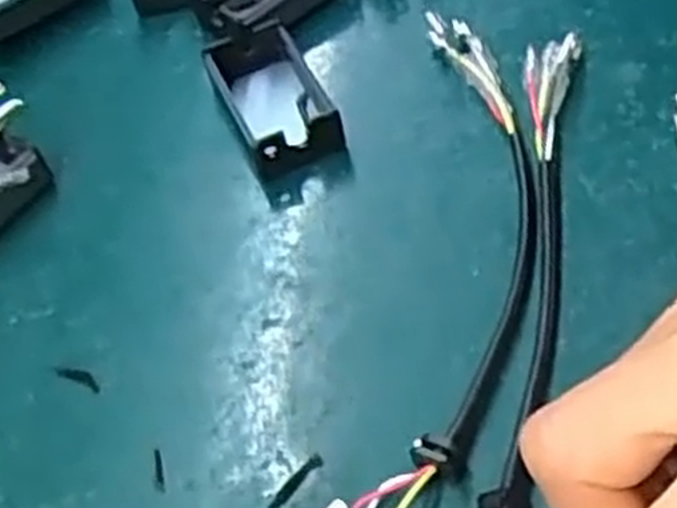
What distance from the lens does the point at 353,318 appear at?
1.008 feet

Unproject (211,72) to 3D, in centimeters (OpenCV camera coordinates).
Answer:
(-4.2, -6.0, 36.5)

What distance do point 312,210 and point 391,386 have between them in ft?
0.227

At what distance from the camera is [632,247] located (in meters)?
0.304

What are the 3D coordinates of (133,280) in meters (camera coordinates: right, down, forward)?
(-0.061, 0.008, 0.329)

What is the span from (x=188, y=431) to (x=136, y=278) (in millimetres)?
60

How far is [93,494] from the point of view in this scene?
28.4 cm

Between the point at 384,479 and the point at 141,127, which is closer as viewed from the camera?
the point at 384,479

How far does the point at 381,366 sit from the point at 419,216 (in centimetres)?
5.5

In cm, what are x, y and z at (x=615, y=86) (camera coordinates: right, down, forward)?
(8.9, -5.4, 34.4)

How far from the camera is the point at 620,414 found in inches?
8.09

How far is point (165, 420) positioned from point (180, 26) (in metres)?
0.164

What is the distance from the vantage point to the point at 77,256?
339 millimetres

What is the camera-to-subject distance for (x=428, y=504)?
0.867 feet

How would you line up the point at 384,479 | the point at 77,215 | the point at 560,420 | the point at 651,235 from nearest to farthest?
the point at 560,420 < the point at 384,479 < the point at 651,235 < the point at 77,215

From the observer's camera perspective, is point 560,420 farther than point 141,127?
No

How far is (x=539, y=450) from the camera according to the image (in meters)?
0.213

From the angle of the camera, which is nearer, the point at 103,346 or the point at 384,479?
the point at 384,479

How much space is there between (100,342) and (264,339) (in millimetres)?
49

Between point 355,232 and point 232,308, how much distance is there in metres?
0.044

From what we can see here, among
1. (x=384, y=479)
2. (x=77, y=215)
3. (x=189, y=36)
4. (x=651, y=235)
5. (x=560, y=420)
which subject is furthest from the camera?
(x=189, y=36)

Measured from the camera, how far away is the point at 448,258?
1.032 ft

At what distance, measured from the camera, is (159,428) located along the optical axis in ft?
0.961
